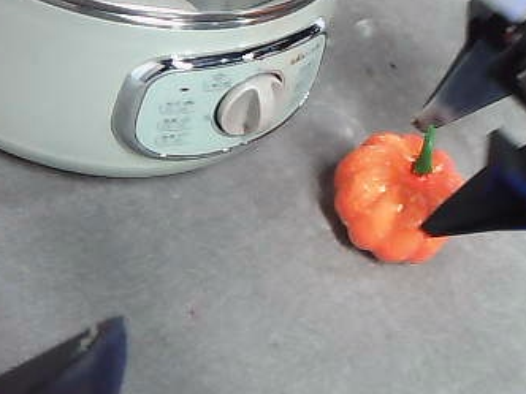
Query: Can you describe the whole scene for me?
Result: A pale green pot-like appliance with a control knob sits at the top left of a grey surface. To the right is a shiny orange pumpkin with a green stem, with dark gripper fingers around it. Another dark pointed finger reaches in from the bottom left corner.
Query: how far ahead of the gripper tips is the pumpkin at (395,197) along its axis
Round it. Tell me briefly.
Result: The pumpkin at (395,197) is 29 centimetres ahead.
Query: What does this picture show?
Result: It shows dark gripper fingers close to a small orange pumpkin on a grey surface, with a pale green appliance nearby.
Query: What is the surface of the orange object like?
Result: It is shiny and ribbed, with rounded bulges.
